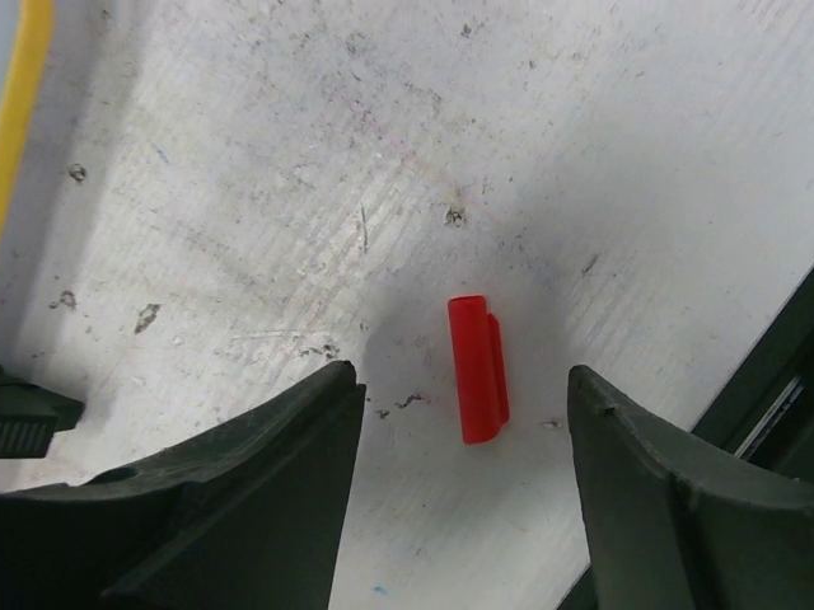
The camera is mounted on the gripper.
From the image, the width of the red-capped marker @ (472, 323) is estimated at 0.6 inches.
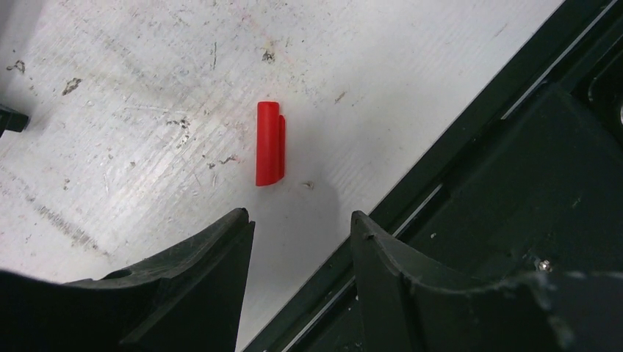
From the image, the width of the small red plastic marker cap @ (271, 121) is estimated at 0.6 inches.
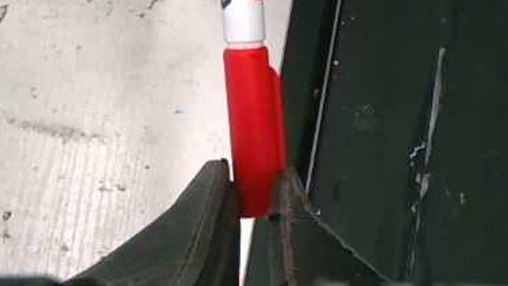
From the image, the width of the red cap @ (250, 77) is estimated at 0.5 inches.
